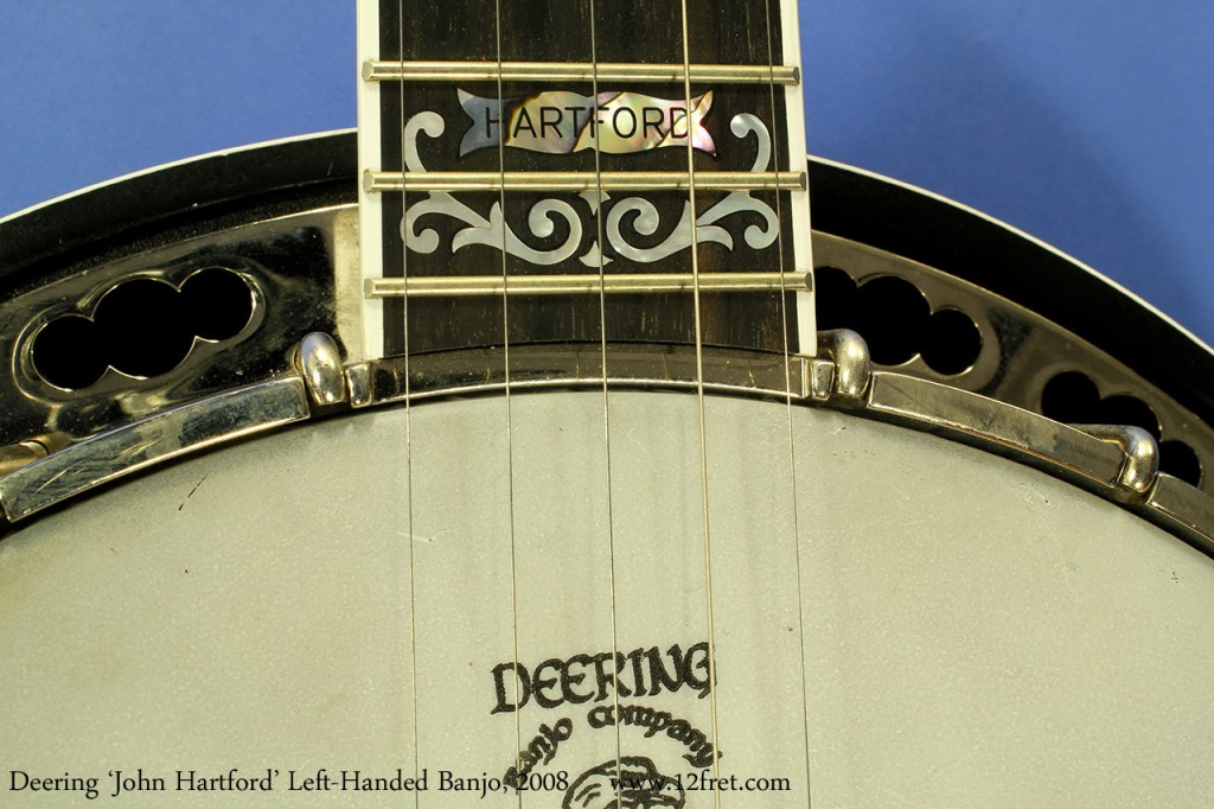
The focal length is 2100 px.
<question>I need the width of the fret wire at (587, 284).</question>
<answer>0.2 cm</answer>
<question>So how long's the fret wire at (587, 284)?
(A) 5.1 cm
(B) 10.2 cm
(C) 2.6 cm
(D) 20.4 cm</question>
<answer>A</answer>
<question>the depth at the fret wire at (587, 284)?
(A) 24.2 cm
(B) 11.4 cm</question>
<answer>A</answer>
